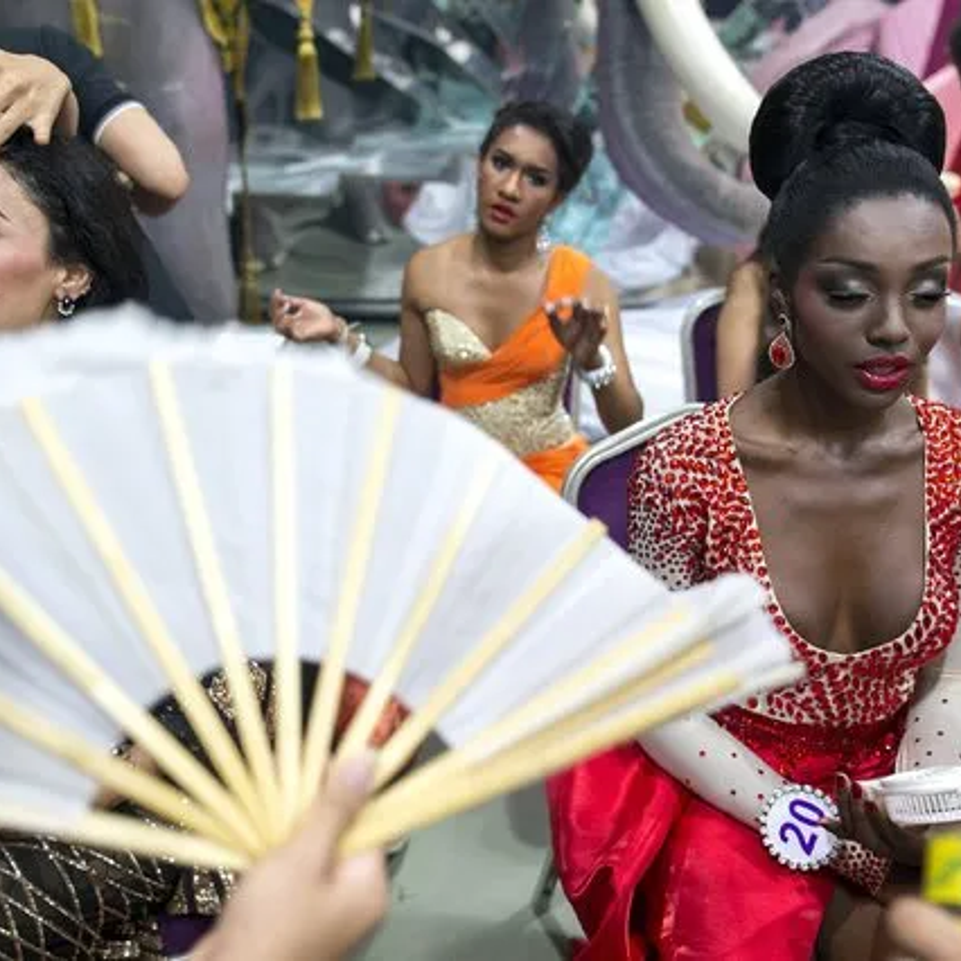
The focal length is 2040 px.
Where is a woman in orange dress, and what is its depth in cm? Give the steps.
Location: (506, 305)
Endpoints: (497, 436), (519, 102)
Span in pixels = sqrt((519 - 497)^2 + (436 - 102)^2) = 335 px
Actual span: about 62.9 cm
Distance = focal length * actual span / span in pixels = 2040 * 62.9 / 335 = 383.0 cm
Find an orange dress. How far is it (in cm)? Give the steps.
Location: (517, 377)
Endpoints: (526, 465), (551, 251)
Span in pixels = sqrt((551 - 526)^2 + (465 - 251)^2) = 215 px
Actual span: about 40.6 cm
Distance = focal length * actual span / span in pixels = 2040 * 40.6 / 215 = 385.2 cm
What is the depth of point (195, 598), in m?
1.750
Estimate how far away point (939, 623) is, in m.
2.366
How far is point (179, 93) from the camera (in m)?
4.706
